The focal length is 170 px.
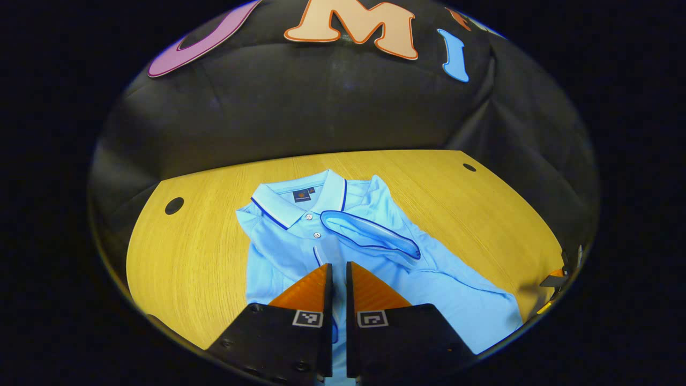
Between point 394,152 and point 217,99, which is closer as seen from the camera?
point 217,99

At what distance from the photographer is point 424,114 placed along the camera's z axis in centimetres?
40.8

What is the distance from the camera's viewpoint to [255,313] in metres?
0.058

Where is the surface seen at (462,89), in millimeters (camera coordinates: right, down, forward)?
(418, -425, 363)

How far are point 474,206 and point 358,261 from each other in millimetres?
297

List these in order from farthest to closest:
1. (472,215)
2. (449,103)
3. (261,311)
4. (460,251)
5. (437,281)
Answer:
1. (449,103)
2. (472,215)
3. (460,251)
4. (437,281)
5. (261,311)

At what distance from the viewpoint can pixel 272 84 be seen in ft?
0.813

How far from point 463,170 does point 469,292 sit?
16.49 inches

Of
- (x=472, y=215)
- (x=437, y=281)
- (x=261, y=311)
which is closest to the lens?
(x=261, y=311)

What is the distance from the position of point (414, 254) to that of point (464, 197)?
250mm

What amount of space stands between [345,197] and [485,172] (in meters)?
0.548

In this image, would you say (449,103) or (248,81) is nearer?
(248,81)

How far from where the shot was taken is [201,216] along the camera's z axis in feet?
0.717

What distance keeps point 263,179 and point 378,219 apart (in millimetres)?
237

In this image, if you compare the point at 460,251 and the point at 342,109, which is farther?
the point at 342,109

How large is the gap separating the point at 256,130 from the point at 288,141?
7.9cm

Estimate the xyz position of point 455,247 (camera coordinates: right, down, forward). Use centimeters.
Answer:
(17.4, 8.8, 21.2)

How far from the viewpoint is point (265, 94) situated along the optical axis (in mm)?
258

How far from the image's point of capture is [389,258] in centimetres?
18.6

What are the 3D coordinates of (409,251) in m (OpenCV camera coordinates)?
(0.078, 0.072, 0.181)

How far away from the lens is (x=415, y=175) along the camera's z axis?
37.0 cm

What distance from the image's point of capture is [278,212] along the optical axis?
0.802 feet

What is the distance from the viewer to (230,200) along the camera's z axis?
0.261 metres
